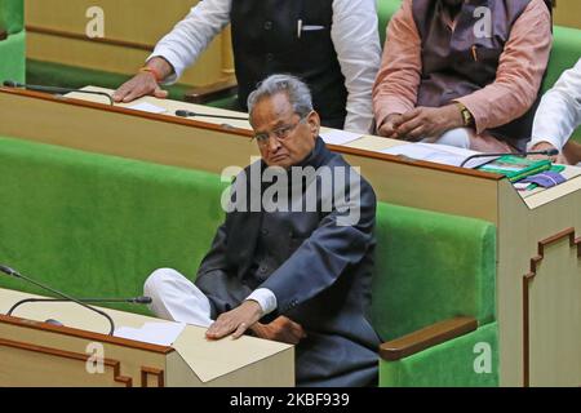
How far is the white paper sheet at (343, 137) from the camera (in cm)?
1078.9
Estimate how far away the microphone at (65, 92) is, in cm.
1153.0
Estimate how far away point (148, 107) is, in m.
11.408
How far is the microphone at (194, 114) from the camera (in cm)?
1111.0
